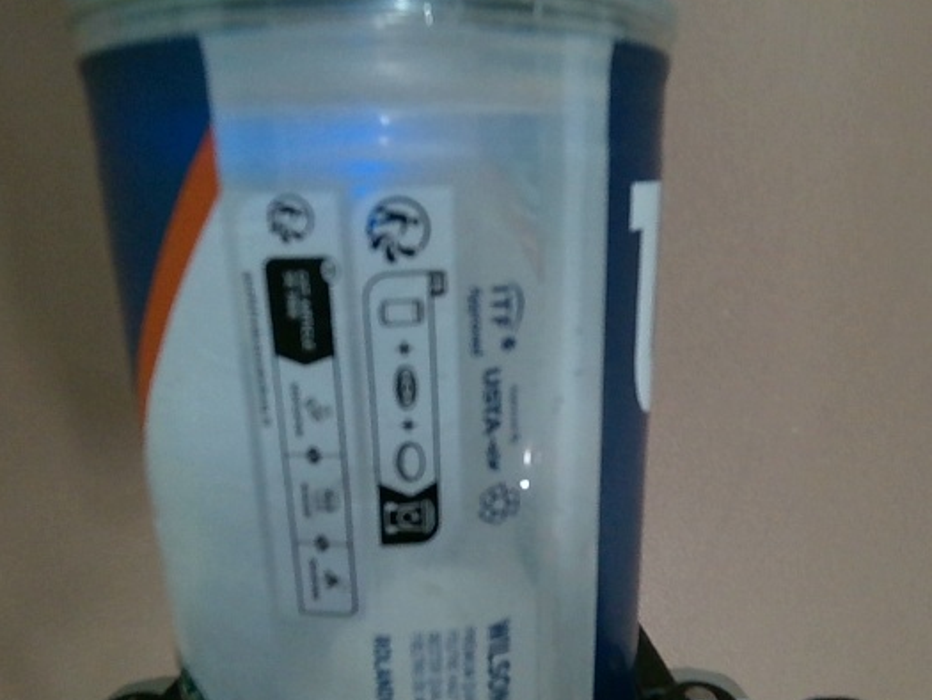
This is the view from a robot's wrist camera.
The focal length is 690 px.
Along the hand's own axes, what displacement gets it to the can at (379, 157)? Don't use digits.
zero centimetres left; nine centimetres up; eight centimetres back
